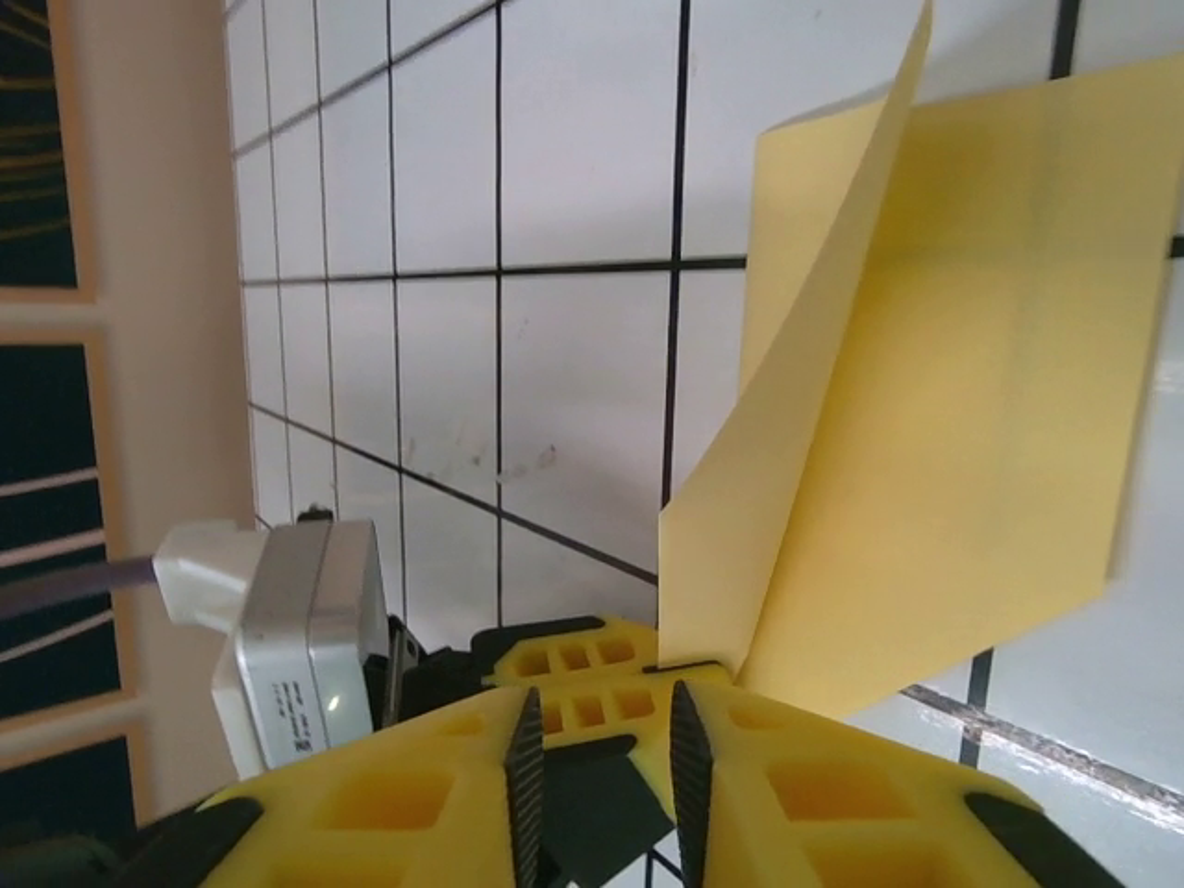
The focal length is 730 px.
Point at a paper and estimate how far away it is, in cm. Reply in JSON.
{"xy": [948, 517], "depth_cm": 16.1}
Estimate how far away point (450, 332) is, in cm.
33.0
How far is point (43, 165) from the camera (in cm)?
54.9
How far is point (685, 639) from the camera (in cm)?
19.4
